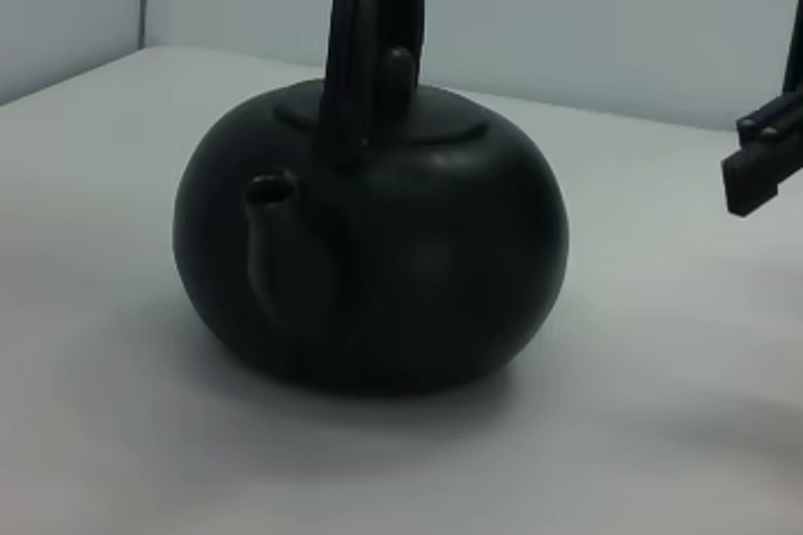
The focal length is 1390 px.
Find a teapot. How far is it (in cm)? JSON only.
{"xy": [375, 235], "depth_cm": 42.2}
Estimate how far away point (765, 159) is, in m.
0.435
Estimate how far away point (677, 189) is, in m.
0.705
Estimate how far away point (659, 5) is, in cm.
82.6
